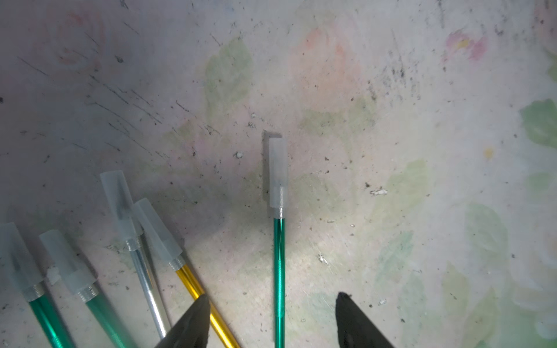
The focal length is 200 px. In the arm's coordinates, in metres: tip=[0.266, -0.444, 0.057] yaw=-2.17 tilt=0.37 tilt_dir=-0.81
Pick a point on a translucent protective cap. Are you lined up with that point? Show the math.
Translucent protective cap: pixel (78, 278)
Where the gripper would land: (268, 258)
Gap right in the picture ≈ -0.121 m
Gap up in the picture ≈ -0.006 m
Picture right, in the arm's axes = (cos(yaw), sin(yaw)) = (cos(-2.17), sin(-2.17)) = (-0.564, -0.826)
Picture up, in the arm's axes = (-sin(yaw), cos(yaw)) = (0.826, -0.564)
Move = gap right × picture right + gap up × picture up = -0.121 × (-0.564, -0.826) + (-0.006) × (0.826, -0.564) = (0.063, 0.103) m
Target = tip + move = (0.266, -0.444) + (0.063, 0.103) = (0.329, -0.341) m
Distance to move = √(0.063² + 0.103²) = 0.121 m
Lined up (within 0.02 m)? 0.121 ≥ 0.02, so no
